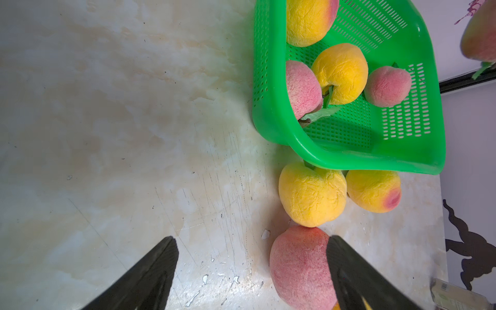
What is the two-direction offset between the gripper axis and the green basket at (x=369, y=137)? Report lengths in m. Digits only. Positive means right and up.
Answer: (+0.247, -0.053)
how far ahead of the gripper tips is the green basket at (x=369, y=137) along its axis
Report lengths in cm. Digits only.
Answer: 26.7
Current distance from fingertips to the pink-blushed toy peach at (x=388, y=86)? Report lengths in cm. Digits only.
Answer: 35.7
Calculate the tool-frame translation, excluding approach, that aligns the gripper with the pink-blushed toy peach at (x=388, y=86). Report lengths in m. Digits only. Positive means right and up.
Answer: (+0.244, +0.043)
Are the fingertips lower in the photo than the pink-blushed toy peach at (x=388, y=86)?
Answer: yes
